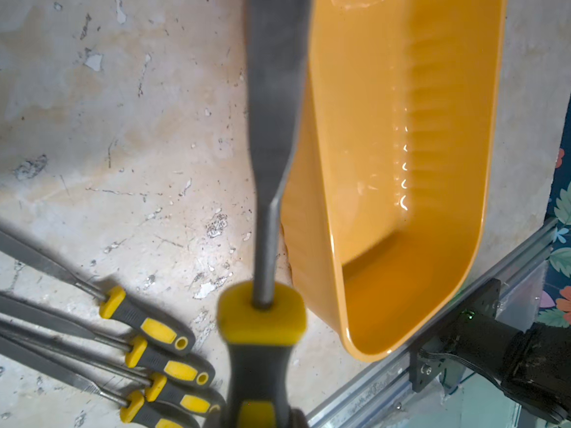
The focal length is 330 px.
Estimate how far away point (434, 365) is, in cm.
40.3
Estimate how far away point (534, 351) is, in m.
0.353
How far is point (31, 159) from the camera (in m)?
0.147
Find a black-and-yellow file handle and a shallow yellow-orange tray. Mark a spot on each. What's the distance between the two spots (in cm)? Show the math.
Black-and-yellow file handle: pixel (165, 332), depth ≈ 19.0 cm
Shallow yellow-orange tray: pixel (388, 181), depth ≈ 27.9 cm
Gap across the image ≈ 18.9 cm
Depth gap = 27.9 − 19.0 = 8.9 cm
Straight-line distance = √(gap across the image² + depth gap²) = √(18.9² + 8.9²) = 20.9 cm
